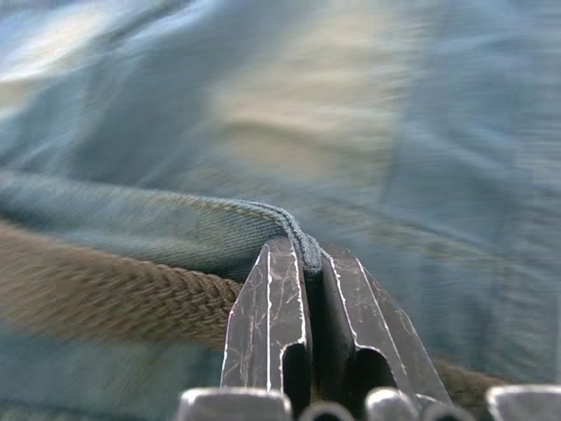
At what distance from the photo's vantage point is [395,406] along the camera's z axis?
5.0 cm

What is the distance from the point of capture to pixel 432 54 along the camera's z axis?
0.588 feet

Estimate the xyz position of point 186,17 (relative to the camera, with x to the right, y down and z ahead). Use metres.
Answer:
(-0.061, -0.120, 0.216)

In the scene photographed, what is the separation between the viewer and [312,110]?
0.175 m

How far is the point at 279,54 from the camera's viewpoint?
7.98 inches

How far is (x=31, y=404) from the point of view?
10.1cm

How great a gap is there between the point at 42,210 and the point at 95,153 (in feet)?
0.109

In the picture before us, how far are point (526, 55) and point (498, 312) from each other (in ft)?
0.436

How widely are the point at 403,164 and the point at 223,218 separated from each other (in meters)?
0.084

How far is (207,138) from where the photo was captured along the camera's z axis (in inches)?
6.94

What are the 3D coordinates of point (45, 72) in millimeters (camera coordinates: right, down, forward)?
(-135, -77, 192)

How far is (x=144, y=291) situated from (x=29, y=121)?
5.18 inches

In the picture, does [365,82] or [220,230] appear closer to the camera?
[220,230]

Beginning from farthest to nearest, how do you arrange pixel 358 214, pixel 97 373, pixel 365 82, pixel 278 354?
pixel 365 82 → pixel 358 214 → pixel 97 373 → pixel 278 354

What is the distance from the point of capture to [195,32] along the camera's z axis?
8.29 inches

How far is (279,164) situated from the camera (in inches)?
6.34

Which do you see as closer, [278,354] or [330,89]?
[278,354]

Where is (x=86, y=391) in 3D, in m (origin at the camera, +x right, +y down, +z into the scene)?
(-0.058, 0.054, 0.100)

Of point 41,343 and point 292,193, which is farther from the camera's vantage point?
point 292,193

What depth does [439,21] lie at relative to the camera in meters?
0.191

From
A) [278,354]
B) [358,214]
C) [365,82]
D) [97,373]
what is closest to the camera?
[278,354]

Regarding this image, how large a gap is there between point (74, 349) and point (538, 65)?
0.225 metres

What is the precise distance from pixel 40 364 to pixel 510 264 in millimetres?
156
